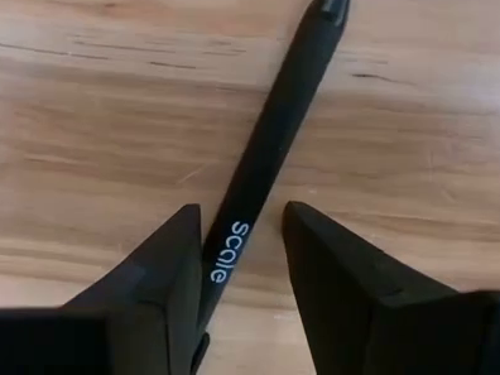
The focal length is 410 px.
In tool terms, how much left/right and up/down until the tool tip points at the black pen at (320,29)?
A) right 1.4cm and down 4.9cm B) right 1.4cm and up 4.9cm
B) right 1.4cm and up 4.9cm
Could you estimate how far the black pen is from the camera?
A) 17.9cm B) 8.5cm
B) 8.5cm
